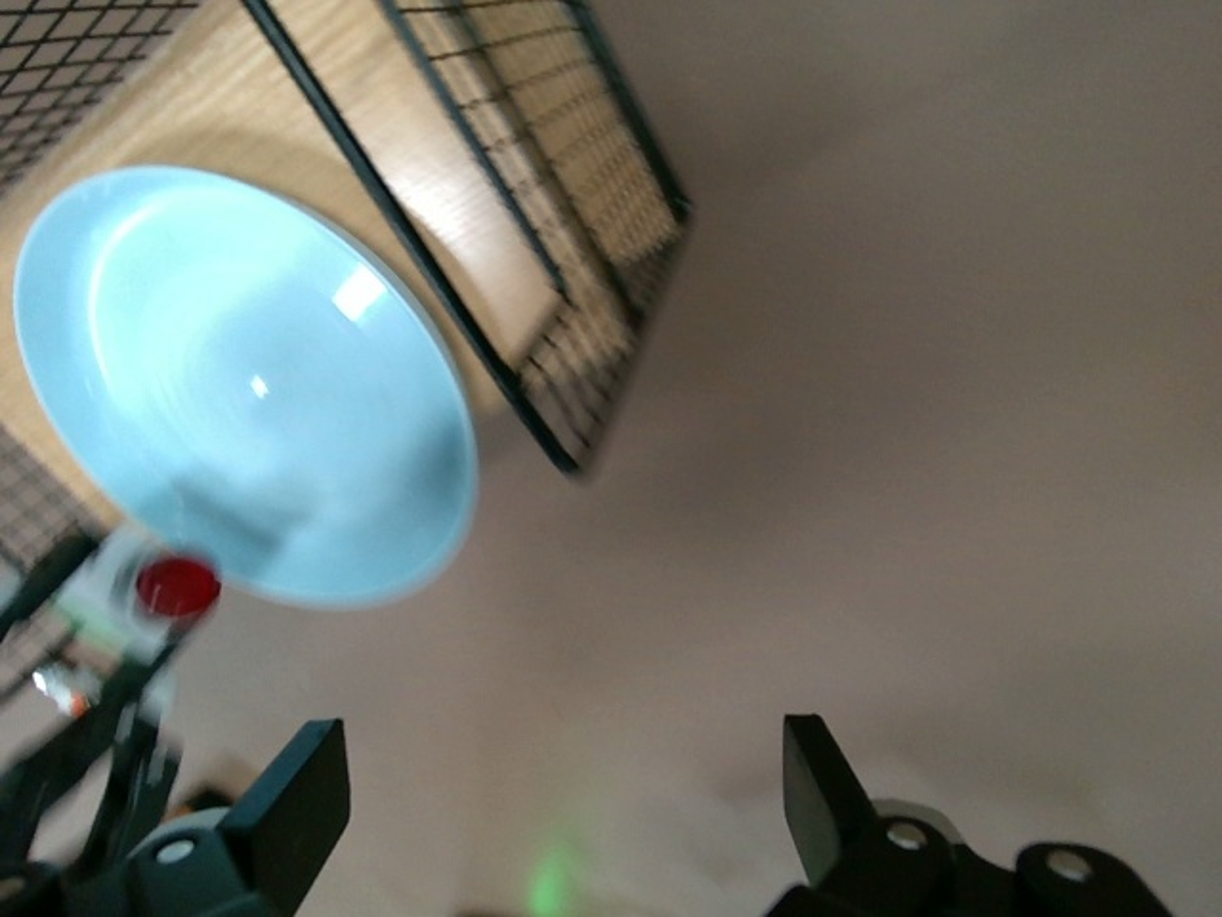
[INFO] estimated width of the pale blue plate @ x=256, y=390: 19.9 cm
